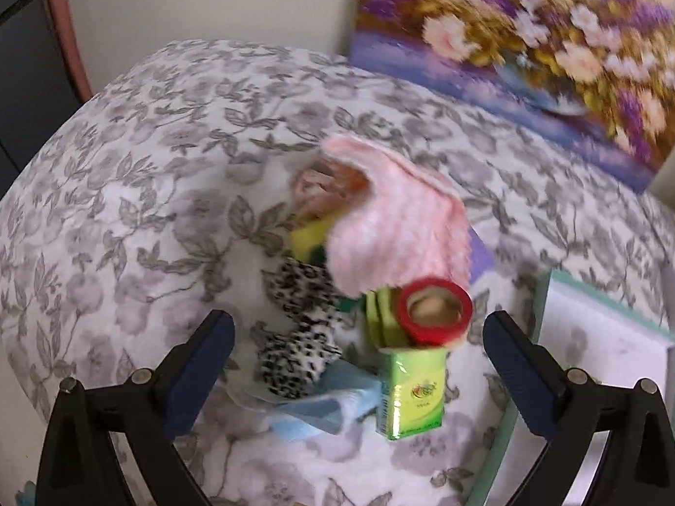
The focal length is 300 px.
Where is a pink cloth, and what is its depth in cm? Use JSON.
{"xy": [408, 232], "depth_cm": 21.9}
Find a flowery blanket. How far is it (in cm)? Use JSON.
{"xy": [147, 217], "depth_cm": 27.1}
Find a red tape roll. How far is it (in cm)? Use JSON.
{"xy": [430, 336], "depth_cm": 20.1}
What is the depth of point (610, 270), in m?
0.281
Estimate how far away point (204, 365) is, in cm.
8.0
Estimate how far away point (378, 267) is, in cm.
21.3
